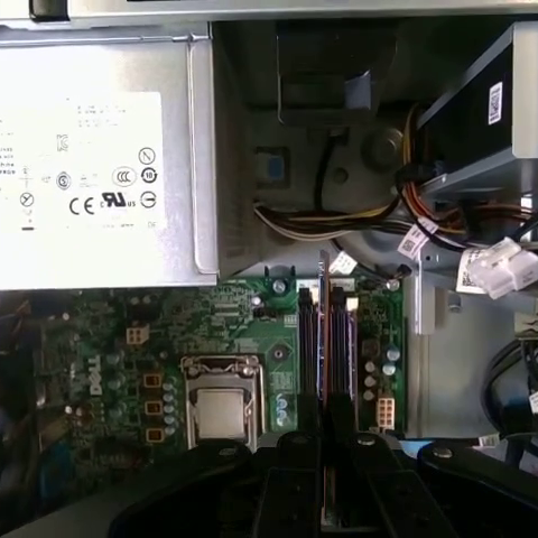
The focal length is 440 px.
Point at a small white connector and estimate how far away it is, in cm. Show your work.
Location: (503, 269)
Opposite edges: (492, 247), (516, 289)
Span in pixels = sqrt((516 - 492)**2 + (289 - 247)**2) = 48 px
Actual span ~ 1.9 cm
Distance from the camera = focal length * actual span / span in pixels = 440 * 1.9 / 48 = 17.4 cm
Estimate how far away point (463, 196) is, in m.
0.255
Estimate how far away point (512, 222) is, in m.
0.277
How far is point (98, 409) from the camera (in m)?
0.293
